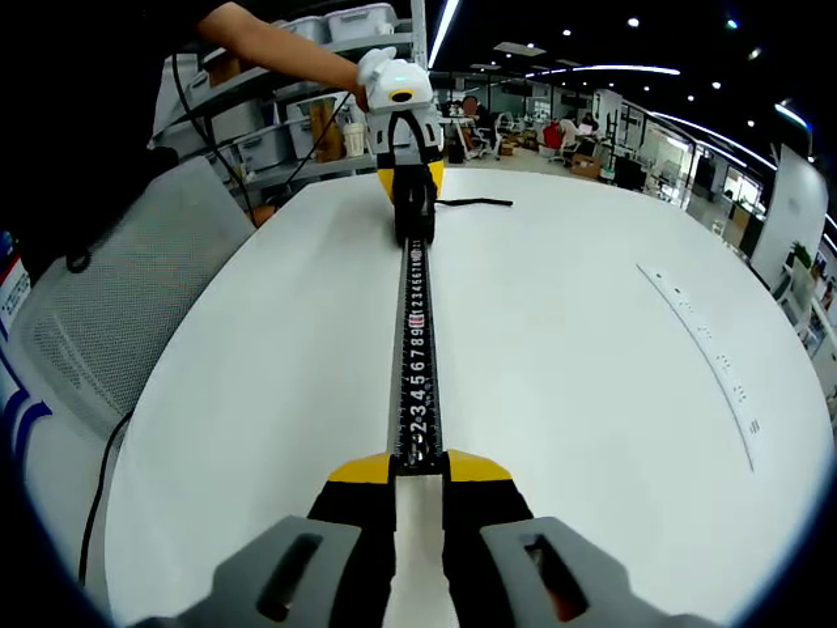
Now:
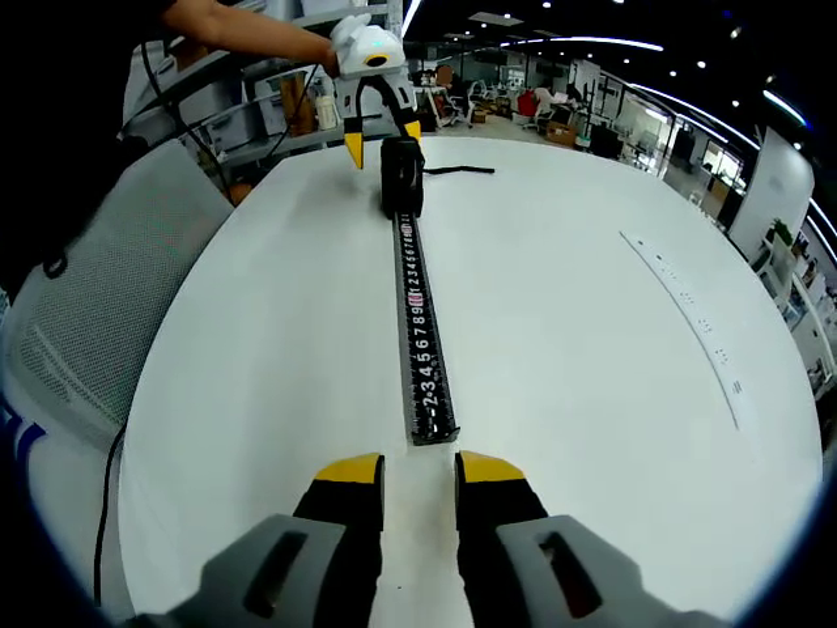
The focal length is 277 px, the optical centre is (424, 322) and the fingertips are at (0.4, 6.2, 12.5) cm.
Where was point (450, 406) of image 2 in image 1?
[439, 432]
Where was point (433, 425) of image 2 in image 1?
[418, 453]
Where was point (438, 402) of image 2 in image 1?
[427, 428]
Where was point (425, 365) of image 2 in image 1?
[418, 388]
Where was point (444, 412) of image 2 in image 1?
[431, 440]
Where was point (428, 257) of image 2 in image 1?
[437, 283]
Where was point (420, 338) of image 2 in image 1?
[416, 360]
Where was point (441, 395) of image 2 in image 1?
[431, 421]
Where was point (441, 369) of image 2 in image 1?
[434, 393]
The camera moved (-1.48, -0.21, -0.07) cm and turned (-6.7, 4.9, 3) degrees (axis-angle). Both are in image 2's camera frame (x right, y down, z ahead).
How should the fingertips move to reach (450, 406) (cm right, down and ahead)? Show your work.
In image 1: (439, 432)
Lens distortion: small
With the camera's turn undone = (439, 432) rotated by (6.7, -4.9, -3) degrees = (420, 396)
Shift in x = 420 - 450 = -30 px
Pixels from centre = 420 - 424 = -4 px
Depth = (focal length * move right - pixels from centre * move ahead) / shift = (277 * (-1.48) - (-4) * (-0.07)) / (-30) = (-409.96 - 0.28) / (-30) = -410.24 / (-30) = 13.7 cm
Right of the camera = (x - centre x) * depth / focal length = (450 - 424) * 13.7 / 277 = 1.3 cm
Down from the camera = (y - centre y) * depth / focal length = (406 - 322) * 13.7 / 277 = 4.2 cm
From the fingertips = (right, down, depth) - fingertips = (1.3, 4.2, 13.7) - (0.4, 6.2, 12.5) = (0.9, -2.0, 1.2) cm
Is that point where the fingertips would close? no
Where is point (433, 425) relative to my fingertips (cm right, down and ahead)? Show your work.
In image 1: (418, 453)
Lens distortion: small
With the camera's turn undone = (418, 453) rotated by (6.7, -4.9, -3) degrees = (401, 416)
Shift in x = 401 - 433 = -32 px
Pixels from centre = 401 - 424 = -23 px
Depth = (focal length * move right - pixels from centre * move ahead) / shift = (277 * (-1.48) - (-23) * (-0.07)) / (-32) = (-409.96 - 1.61) / (-32) = -411.57 / (-32) = 12.9 cm
Right of the camera ~ 0.5 cm
Down from the camera ~ 5.0 cm
From the fingertips = (right, down, depth) - fingertips = (0.5, 5.0, 12.9) - (0.4, 6.2, 12.5) = (0.1, -1.2, 0.4) cm
Is that point where the fingertips would close? maybe
